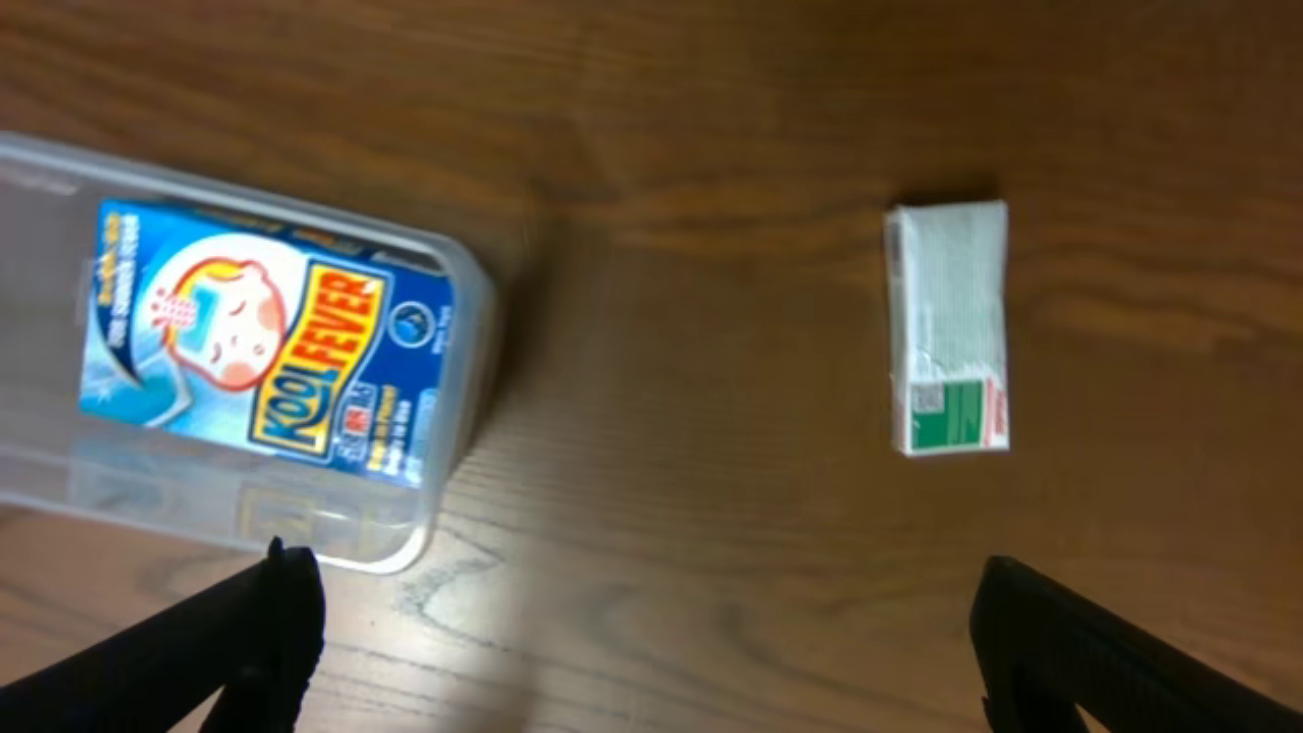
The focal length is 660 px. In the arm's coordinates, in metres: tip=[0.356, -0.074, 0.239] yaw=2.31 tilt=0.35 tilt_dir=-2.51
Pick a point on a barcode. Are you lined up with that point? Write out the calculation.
Barcode: at (929, 393)
Where the gripper would land: (630, 391)
Error right in the image ≈ 0.144 m
Error up in the image ≈ 0.002 m
Image right, in the arm's axes = (cos(yaw), sin(yaw)) = (cos(2.31), sin(2.31)) = (-0.674, 0.739)
Image up, in the arm's axes = (-sin(yaw), cos(yaw)) = (-0.739, -0.674)
Move = error right × image right + error up × image up = 0.144 × (-0.674, 0.739) + 0.002 × (-0.739, -0.674) = (-0.099, 0.105) m
New position = tip + move = (0.356, -0.074) + (-0.099, 0.105) = (0.257, 0.031) m
Length of the move = √((-0.099)² + 0.105²) = 0.144 m
Lined up (within 0.02 m)? 0.144 ≥ 0.02, so no
